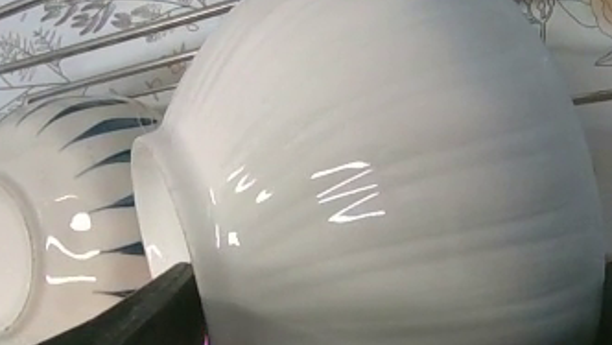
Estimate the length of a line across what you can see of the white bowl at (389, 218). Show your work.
Real size ~ 7.2 cm
Edge pixels: (196, 271), (582, 138)
Apparent size = sqrt((582 - 196)**2 + (271 - 138)**2) = 408 px
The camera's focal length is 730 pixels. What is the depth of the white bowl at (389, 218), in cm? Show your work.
Depth = focal length * real size / apparent size = 730 * 7.2 / 408 = 12.9 cm
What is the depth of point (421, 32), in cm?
12.4
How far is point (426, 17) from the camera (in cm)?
12.6
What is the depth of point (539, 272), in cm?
12.2
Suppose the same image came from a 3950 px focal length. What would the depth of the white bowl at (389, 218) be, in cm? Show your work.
Depth = focal length * real size / apparent size = 3950 * 7.2 / 408 = 69.7 cm
